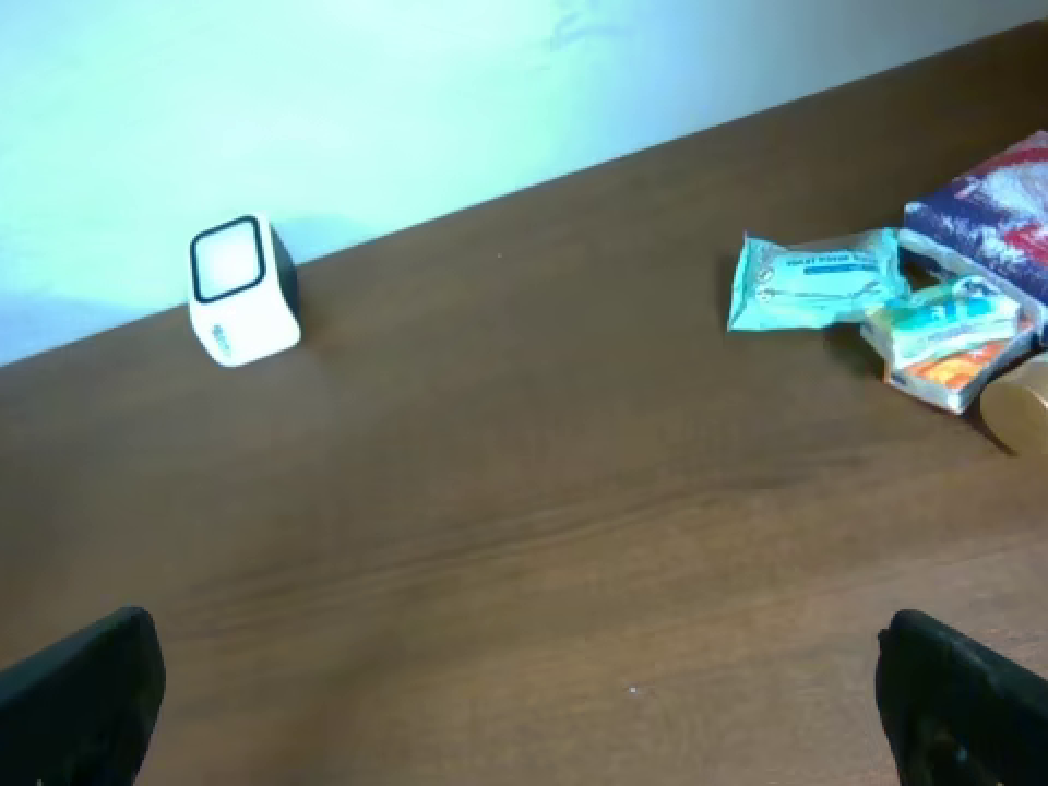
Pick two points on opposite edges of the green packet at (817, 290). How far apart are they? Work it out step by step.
True size ≈ 5.9 cm
Edges: (815, 244), (819, 327)
Size in the image = √((819 − 815)² + (327 − 244)²) = 83 px
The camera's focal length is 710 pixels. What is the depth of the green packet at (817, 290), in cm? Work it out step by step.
Distance = focal length × true size / size in the image = 710 × 5.9 / 83 = 50.5 cm
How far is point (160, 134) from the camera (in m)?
0.659
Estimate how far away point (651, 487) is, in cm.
47.1
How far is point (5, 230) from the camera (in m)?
0.704
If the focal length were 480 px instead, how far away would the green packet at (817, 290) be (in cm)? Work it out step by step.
Distance = focal length × true size / size in the image = 480 × 5.9 / 83 = 34.1 cm
